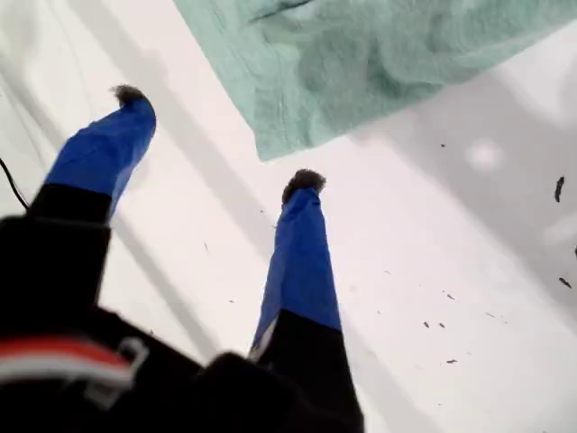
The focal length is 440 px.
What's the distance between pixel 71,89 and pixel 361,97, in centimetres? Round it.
27cm.
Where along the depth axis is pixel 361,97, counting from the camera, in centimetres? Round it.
21cm.
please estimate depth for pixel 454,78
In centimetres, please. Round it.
19cm.
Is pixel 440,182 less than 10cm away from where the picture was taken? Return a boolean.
False
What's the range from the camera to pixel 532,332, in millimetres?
225mm.
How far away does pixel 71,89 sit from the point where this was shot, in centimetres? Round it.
37cm.
